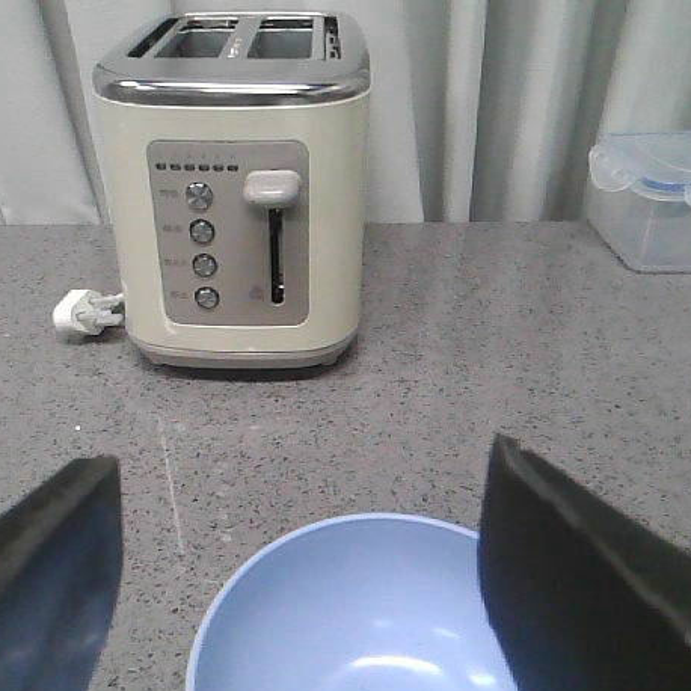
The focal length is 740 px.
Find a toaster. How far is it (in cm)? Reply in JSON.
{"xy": [231, 112], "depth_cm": 36.7}
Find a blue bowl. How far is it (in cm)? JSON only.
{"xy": [352, 622], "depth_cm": 28.9}
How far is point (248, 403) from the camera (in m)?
0.44
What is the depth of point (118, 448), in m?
0.41
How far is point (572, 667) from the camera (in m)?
0.09
